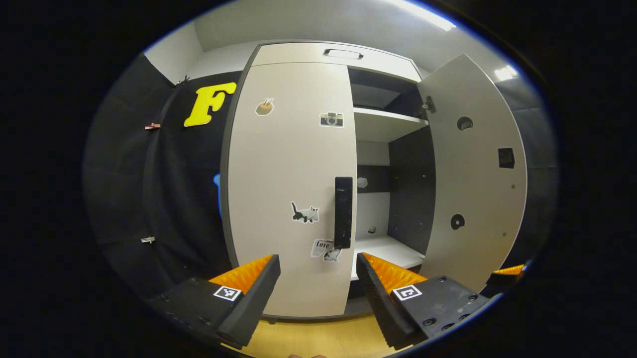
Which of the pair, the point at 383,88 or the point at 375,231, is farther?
the point at 375,231

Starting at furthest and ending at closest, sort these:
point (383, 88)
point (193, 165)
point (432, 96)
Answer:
point (193, 165)
point (383, 88)
point (432, 96)

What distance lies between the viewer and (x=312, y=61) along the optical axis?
0.30 meters

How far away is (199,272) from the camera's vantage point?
1.977 feet

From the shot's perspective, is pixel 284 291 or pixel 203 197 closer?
pixel 284 291

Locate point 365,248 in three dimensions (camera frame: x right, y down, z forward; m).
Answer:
(0.169, 0.271, 0.498)

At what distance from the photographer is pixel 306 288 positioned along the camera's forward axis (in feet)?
0.98

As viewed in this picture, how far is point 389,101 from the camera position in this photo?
1.696 ft

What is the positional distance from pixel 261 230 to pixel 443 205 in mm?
426

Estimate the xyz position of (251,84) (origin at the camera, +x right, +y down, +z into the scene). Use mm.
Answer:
(-154, -258, 284)

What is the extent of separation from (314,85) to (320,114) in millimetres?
92

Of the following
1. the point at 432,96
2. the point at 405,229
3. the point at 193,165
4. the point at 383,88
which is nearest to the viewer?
the point at 432,96

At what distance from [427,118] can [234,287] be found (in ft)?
1.75

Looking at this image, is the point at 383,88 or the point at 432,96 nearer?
the point at 432,96

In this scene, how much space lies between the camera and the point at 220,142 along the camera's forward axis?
2.087ft

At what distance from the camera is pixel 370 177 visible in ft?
1.99

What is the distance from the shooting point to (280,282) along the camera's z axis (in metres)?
0.29

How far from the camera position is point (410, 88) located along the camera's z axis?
36.7cm

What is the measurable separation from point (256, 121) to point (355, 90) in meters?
0.38

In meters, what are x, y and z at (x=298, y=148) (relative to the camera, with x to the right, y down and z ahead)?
(-0.036, -0.070, 0.292)

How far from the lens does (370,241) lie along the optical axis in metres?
0.56

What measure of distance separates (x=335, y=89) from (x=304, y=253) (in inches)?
16.06

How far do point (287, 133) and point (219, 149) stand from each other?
0.54 m
